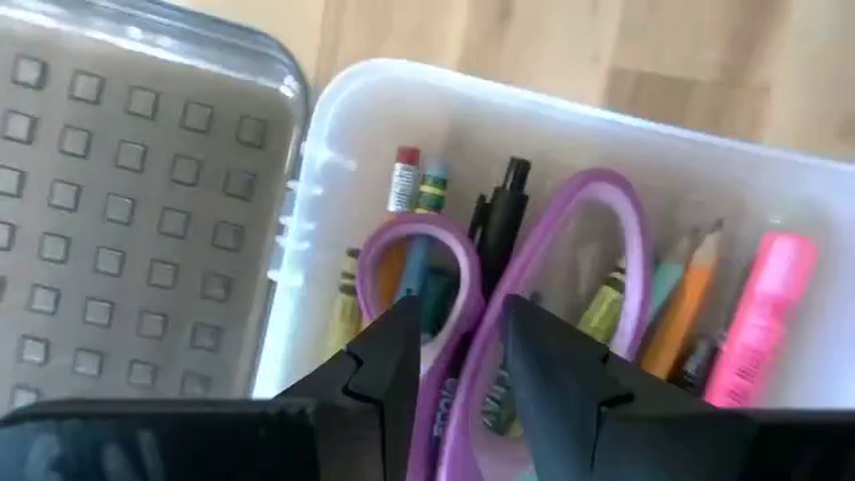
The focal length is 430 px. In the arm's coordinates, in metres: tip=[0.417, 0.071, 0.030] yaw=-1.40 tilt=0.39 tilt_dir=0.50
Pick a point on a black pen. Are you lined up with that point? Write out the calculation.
Black pen: pixel (501, 201)
Spot straight below the gripper: (471, 318)
Gap right in the picture ≈ 0.008 m
Gap up in the picture ≈ 0.031 m
Picture right, in the arm's axes = (cos(yaw), sin(yaw)) = (cos(-1.40), sin(-1.40)) = (0.170, -0.985)
Picture up, in the arm's axes = (-sin(yaw), cos(yaw)) = (0.985, 0.170)
Move = gap right × picture right + gap up × picture up = 0.008 × (0.170, -0.985) + 0.031 × (0.985, 0.170) = (0.032, -0.003) m
New position = tip + move = (0.417, 0.071) + (0.032, -0.003) = (0.449, 0.068) m
Length of the move = √(0.032² + (-0.003)²) = 0.032 m
Lined up (within 0.02 m)? 0.032 ≥ 0.02, so no
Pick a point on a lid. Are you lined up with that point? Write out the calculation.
Lid: pixel (134, 201)
Spot straight below the gripper: (471, 318)
Gap right in the picture ≈ -0.115 m
Gap up in the picture ≈ 0.034 m
Picture right, in the arm's axes = (cos(yaw), sin(yaw)) = (cos(-1.40), sin(-1.40)) = (0.170, -0.985)
Picture up, in the arm's axes = (-sin(yaw), cos(yaw)) = (0.985, 0.170)
Move = gap right × picture right + gap up × picture up = -0.115 × (0.170, -0.985) + 0.034 × (0.985, 0.170) = (0.014, 0.119) m
New position = tip + move = (0.417, 0.071) + (0.014, 0.119) = (0.431, 0.190) m
Length of the move = √(0.014² + 0.119²) = 0.120 m
Lined up (within 0.02 m)? 0.120 ≥ 0.02, so no
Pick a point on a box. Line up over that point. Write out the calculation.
Box: pixel (401, 87)
Spot straight below the gripper: (471, 318)
Gap right in the picture ≈ -0.022 m
Gap up in the picture ≈ 0.068 m
Picture right, in the arm's axes = (cos(yaw), sin(yaw)) = (cos(-1.40), sin(-1.40)) = (0.170, -0.985)
Picture up, in the arm's axes = (-sin(yaw), cos(yaw)) = (0.985, 0.170)
Move = gap right × picture right + gap up × picture up = -0.022 × (0.170, -0.985) + 0.068 × (0.985, 0.170) = (0.063, 0.033) m
New position = tip + move = (0.417, 0.071) + (0.063, 0.033) = (0.480, 0.104) m
Length of the move = √(0.063² + 0.033²) = 0.071 m
Lined up already (within 0.02 m)? 0.071 ≥ 0.02, so no
